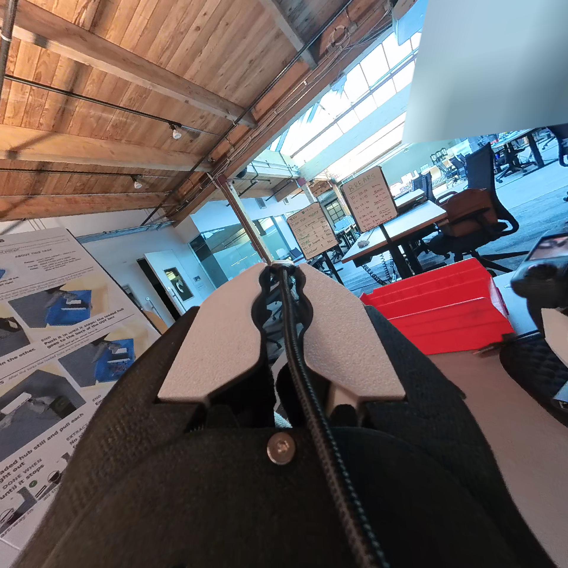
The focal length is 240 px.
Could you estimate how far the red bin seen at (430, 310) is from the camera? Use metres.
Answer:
0.43
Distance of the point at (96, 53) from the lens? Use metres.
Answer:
1.99
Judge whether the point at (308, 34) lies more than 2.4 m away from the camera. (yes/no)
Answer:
Yes
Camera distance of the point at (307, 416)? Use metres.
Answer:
0.06
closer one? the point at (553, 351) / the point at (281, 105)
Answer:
point at (553, 351)
